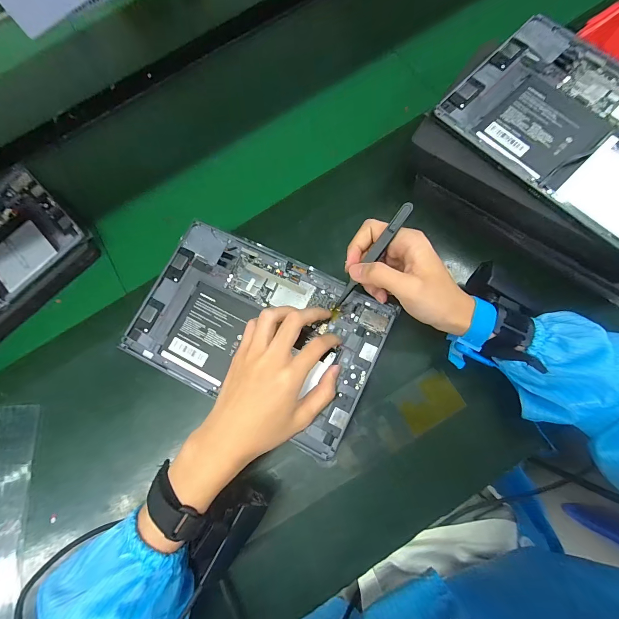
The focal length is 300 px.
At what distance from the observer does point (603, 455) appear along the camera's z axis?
26.5cm

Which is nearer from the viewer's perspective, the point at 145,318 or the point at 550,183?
the point at 550,183

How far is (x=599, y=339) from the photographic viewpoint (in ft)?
0.809

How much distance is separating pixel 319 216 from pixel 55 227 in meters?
0.345

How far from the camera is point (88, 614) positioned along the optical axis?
217 mm

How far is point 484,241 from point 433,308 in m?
0.165

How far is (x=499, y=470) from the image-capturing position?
299 millimetres

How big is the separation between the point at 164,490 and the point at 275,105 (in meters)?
0.600

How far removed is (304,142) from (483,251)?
28.7 centimetres

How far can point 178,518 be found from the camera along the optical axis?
238 millimetres

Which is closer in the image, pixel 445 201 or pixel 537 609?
pixel 537 609

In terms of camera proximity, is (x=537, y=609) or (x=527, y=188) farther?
(x=527, y=188)

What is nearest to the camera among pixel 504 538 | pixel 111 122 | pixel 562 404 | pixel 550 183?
pixel 562 404

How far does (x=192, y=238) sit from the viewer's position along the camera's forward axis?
13.85 inches

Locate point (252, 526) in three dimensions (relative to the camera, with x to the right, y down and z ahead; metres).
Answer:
(-0.058, 0.223, 0.310)

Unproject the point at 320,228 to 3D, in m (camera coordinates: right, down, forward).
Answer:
(0.014, -0.102, 0.379)

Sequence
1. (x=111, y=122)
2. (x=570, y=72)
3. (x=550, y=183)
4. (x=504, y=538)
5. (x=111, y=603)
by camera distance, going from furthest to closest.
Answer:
(x=111, y=122) → (x=504, y=538) → (x=570, y=72) → (x=550, y=183) → (x=111, y=603)

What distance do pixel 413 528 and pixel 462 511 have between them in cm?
15.7

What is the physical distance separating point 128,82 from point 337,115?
34.0 cm

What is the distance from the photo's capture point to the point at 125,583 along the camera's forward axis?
228 millimetres

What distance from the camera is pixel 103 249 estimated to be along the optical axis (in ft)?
1.322

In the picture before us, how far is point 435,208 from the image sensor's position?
0.367m

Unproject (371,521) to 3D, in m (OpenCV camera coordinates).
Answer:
(0.063, 0.214, 0.305)
